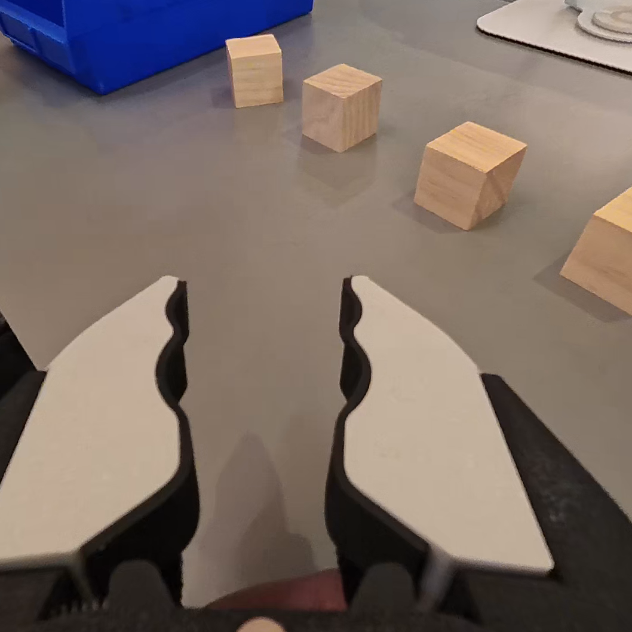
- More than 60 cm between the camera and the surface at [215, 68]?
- No
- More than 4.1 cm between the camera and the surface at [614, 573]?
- Yes
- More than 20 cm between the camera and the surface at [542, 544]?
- No
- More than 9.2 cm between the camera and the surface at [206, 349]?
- Yes
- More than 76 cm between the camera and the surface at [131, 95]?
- No
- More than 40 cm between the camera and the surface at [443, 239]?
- No
